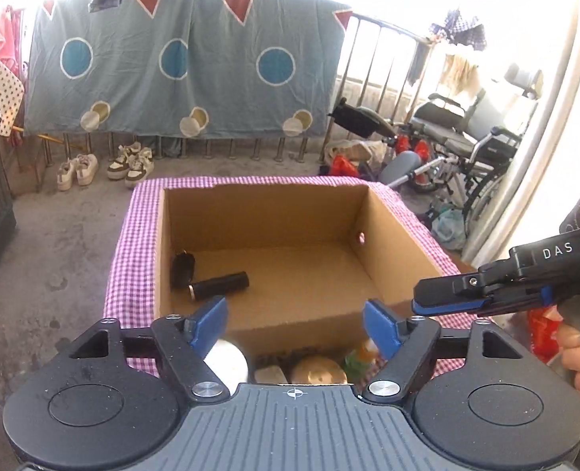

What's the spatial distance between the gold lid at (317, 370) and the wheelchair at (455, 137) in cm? Approximately 136.9 cm.
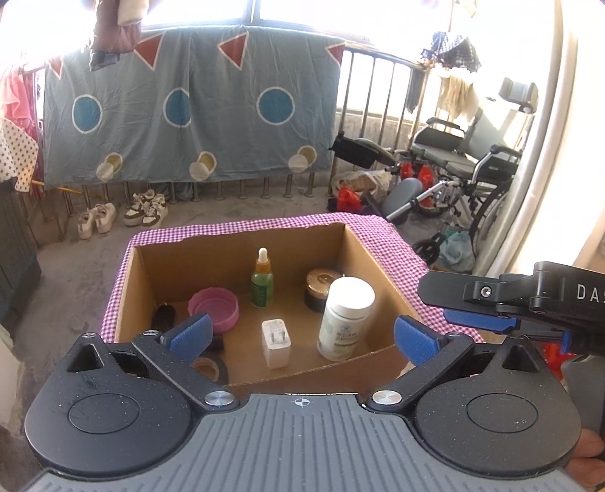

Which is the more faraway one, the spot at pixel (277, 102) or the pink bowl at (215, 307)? The spot at pixel (277, 102) sits farther back.
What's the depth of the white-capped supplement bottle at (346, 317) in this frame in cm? It's roughly 28.8 cm from the lens.
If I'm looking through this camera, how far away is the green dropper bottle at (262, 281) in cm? Estimated at 36.4 cm.
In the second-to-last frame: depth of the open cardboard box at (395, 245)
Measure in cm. The open cardboard box at (395, 245) sits about 38.2 cm away.
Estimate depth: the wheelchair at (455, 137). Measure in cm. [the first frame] 122.7 cm or so.
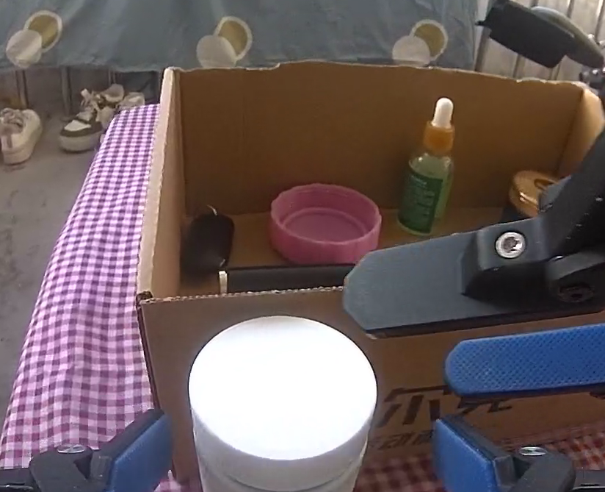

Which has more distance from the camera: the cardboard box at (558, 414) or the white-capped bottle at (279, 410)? I'd go with the cardboard box.
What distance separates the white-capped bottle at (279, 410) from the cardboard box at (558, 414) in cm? Best guess: 16.4 cm.
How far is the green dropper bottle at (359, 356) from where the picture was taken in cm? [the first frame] Approximately 26.3 cm.
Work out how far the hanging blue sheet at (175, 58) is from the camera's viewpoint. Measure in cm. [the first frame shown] Looks like 115.8 cm.
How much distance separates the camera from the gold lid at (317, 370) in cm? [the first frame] About 26.2 cm.
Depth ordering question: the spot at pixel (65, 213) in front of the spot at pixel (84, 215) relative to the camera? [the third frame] No
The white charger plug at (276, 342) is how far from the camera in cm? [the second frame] Close to 29.8 cm.
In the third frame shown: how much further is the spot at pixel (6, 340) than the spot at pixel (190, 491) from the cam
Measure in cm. I'd say 62.8 cm.
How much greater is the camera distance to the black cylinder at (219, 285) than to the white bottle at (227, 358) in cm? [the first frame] Around 14.9 cm deeper.
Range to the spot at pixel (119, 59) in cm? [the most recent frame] Around 142.1 cm.
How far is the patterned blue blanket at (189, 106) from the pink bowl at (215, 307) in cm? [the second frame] About 123.0 cm.
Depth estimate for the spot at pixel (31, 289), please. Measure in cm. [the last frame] Around 94.8 cm.
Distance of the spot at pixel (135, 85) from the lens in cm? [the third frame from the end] That's 117.6 cm.
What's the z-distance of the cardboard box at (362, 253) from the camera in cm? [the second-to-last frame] Roughly 36.1 cm.
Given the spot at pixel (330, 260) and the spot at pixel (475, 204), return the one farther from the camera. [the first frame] It's the spot at pixel (475, 204).
